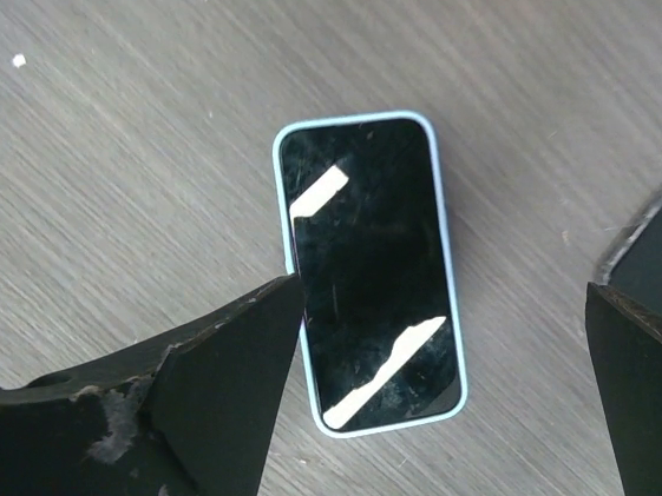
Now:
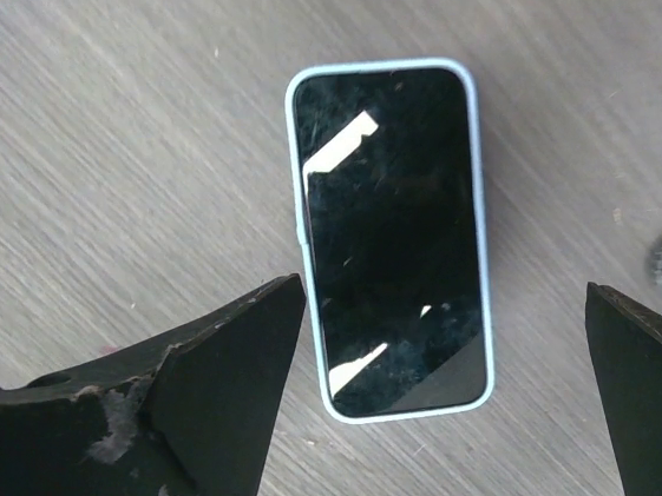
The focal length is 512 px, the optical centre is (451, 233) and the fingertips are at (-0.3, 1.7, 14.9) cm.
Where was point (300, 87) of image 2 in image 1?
[285, 140]
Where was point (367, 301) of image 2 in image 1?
[350, 323]
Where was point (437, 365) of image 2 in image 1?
[415, 379]
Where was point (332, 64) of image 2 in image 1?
[311, 119]
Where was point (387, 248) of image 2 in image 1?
[365, 275]
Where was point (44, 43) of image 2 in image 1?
[59, 112]
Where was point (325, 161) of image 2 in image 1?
[309, 203]
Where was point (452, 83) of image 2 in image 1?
[415, 130]
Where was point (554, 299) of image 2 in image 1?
[515, 314]
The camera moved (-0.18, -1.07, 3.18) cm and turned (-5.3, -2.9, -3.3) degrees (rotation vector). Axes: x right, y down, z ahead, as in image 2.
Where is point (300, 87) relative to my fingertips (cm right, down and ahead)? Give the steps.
Match in image 1: (285, 140)
Lens distortion: small
With the camera's turn undone = (285, 140) rotated by (5.3, 2.9, 3.3) degrees = (317, 83)
Shift in x = 317 − 300 = 17 px
Pixels from centre = 317 − 451 = -134 px
Depth = (focal length × move right − pixels from centre × move ahead) ÷ shift = (512 × (-0.18) − (-134) × 3.18) ÷ 17 = (-92.16 − (-426.12)) ÷ 17 = 333.96 ÷ 17 = 19.6 cm
Right of the camera = (x − centre x) × depth ÷ focal length = (300 − 451) × 19.6 ÷ 512 = -5.8 cm
Down from the camera = (y − centre y) × depth ÷ focal length = (87 − 233) × 19.6 ÷ 512 = -5.6 cm
Offset = (right, down, depth) − fingertips = (-5.8, -5.6, 19.6) − (-0.3, 1.7, 14.9) = (-5.5, -7.3, 4.7) cm
Between the fingers? no
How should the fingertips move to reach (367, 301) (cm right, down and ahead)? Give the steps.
Match in image 1: (350, 323)
Lens distortion: small
With the camera's turn undone = (350, 323) rotated by (5.3, 2.9, 3.3) degrees = (374, 269)
Shift in y = 269 − 301 = -32 px
Pixels from centre = 269 − 233 = 36 px
Depth = (focal length × move down − pixels from centre × move ahead) ÷ shift = (512 × (-1.07) − 36 × 3.18) ÷ (-32) = (-547.84 − 114.48) ÷ (-32) = -662.32 ÷ (-32) = 20.7 cm
Right of the camera = (x − centre x) × depth ÷ focal length = (367 − 451) × 20.7 ÷ 512 = -3.4 cm
Down from the camera = (y − centre y) × depth ÷ focal length = (301 − 233) × 20.7 ÷ 512 = 2.7 cm
Offset = (right, down, depth) − fingertips = (-3.4, 2.7, 20.7) − (-0.3, 1.7, 14.9) = (-3.1, 1.0, 5.8) cm
Between the fingers? no
